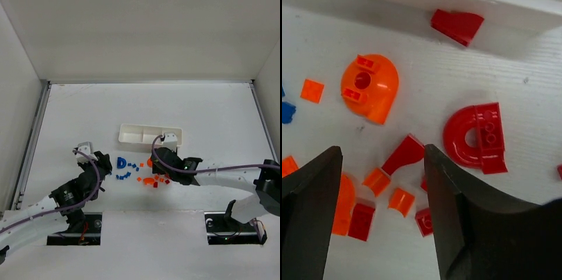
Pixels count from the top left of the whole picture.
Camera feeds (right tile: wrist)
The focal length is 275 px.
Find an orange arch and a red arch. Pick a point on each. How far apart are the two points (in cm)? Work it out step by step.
Orange arch: at (370, 88), depth ≈ 19.4 cm
Red arch: at (477, 138), depth ≈ 18.8 cm
Difference across the image ≈ 8.1 cm
Depth difference = 19.4 − 18.8 = 0.6 cm
Straight-line distance = √(difference across the image² + depth difference²) = √(8.1² + 0.6²) = 8.1 cm
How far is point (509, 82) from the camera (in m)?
0.199
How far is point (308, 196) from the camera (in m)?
0.089
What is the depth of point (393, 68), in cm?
20.0
